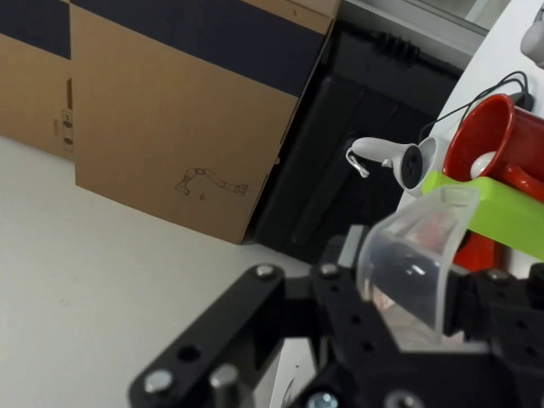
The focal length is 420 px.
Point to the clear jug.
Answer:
[408, 266]

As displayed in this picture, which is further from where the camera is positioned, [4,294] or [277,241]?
[277,241]

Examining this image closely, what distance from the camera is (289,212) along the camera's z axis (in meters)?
1.22

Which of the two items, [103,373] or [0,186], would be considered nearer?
[103,373]

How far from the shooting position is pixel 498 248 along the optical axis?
0.40 m

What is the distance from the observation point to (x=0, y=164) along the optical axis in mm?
1319

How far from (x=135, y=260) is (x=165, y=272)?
9.3cm

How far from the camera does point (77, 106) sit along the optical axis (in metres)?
1.12

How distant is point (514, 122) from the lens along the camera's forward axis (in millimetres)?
330

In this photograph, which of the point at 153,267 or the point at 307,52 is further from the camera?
the point at 153,267

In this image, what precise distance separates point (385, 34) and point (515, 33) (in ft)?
1.87

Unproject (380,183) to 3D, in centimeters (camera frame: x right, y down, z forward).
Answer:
(28.6, -5.5, 108.5)

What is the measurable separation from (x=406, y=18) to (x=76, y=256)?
1128 millimetres

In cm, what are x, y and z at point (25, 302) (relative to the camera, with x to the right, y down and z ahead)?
(-62.4, 25.1, 108.2)

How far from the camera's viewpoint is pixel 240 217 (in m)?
1.26

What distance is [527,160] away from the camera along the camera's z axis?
1.073ft

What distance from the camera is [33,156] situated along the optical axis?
1364mm

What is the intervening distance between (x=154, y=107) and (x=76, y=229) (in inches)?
18.28
